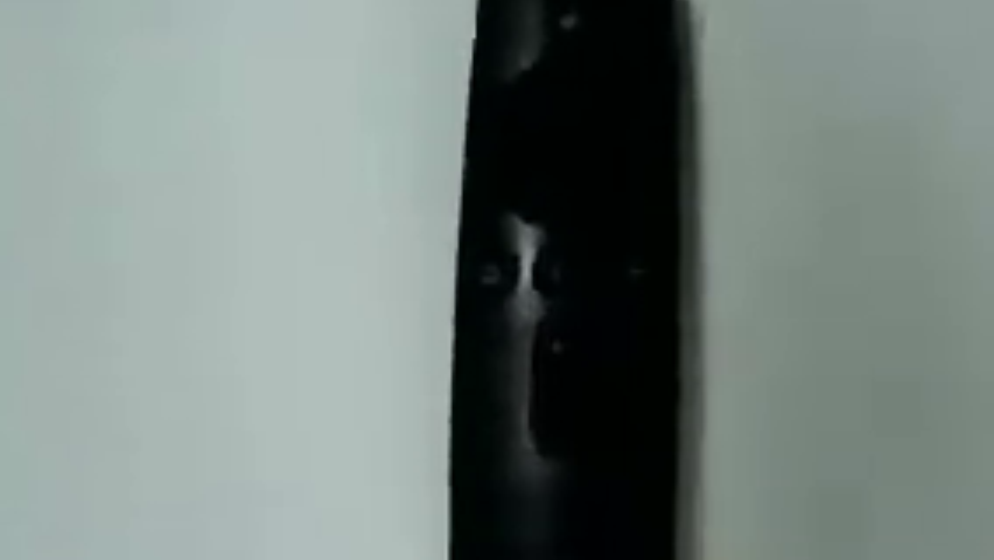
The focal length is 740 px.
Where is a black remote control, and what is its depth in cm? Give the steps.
Pixel: (568, 264)
Edge pixels: (455, 355), (679, 357)
Span in pixels = √((679 − 455)² + (357 − 355)²) = 224 px
Real span ≈ 3.5 cm
Depth = focal length × real span ÷ span in pixels = 740 × 3.5 ÷ 224 = 11.6 cm
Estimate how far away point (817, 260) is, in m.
0.13
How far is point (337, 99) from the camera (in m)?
0.14
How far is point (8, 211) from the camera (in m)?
0.15
